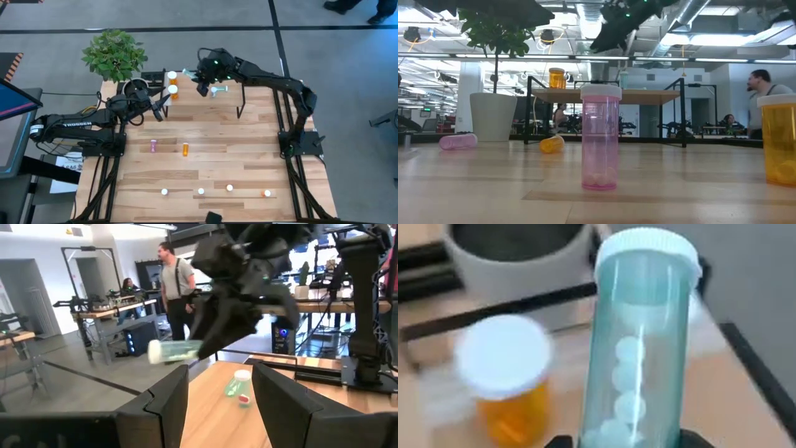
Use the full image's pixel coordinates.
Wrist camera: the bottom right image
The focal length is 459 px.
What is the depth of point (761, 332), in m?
1.577
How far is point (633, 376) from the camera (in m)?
0.106
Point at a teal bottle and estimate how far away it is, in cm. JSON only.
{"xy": [636, 362], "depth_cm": 10.7}
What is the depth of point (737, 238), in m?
1.876
